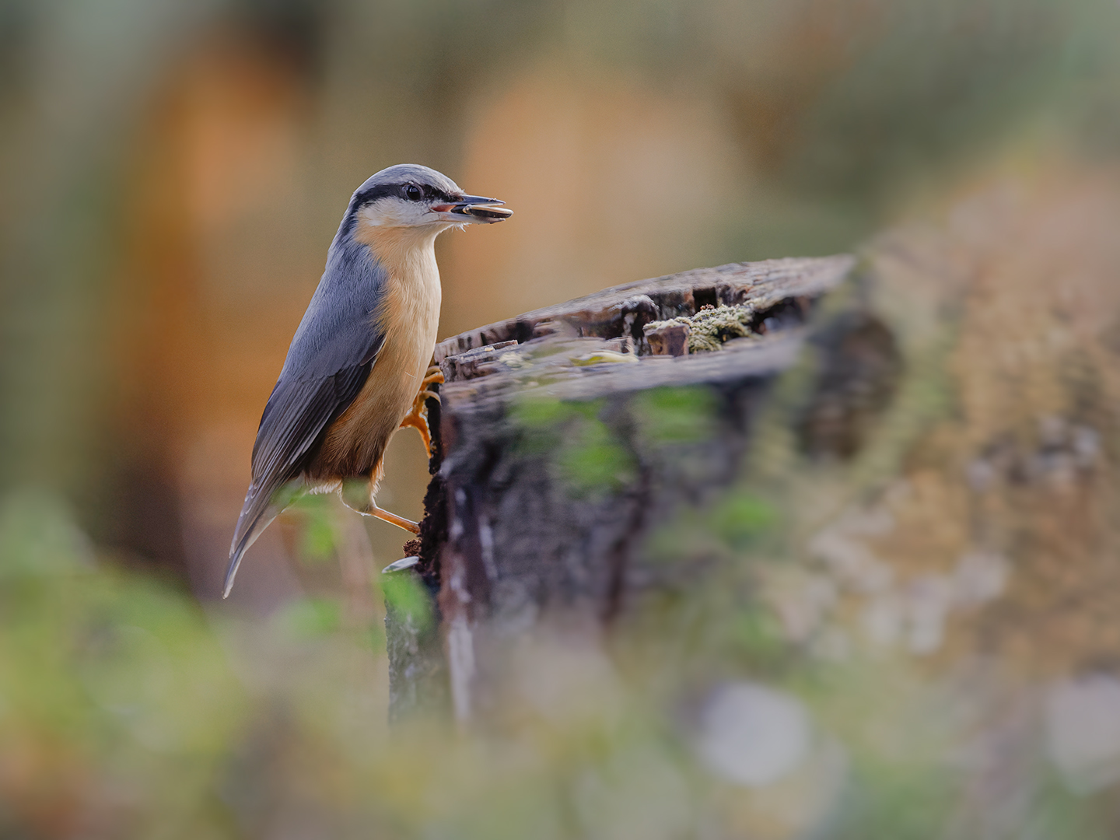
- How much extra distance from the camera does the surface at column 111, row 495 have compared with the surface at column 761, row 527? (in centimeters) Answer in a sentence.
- The surface at column 111, row 495 sits 28.7 centimetres further back.
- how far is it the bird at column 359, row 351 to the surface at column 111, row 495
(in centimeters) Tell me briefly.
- 20.5 centimetres
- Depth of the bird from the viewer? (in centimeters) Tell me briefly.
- Approximately 30.8 centimetres.
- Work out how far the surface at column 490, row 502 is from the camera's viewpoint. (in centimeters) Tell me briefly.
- Close to 21.0 centimetres.
